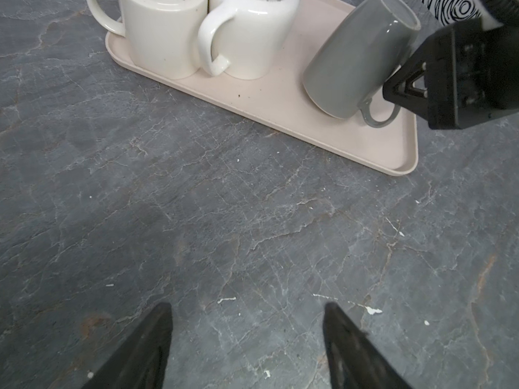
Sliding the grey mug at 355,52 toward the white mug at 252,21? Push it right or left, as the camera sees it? left
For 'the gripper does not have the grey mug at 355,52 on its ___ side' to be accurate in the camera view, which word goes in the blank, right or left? left
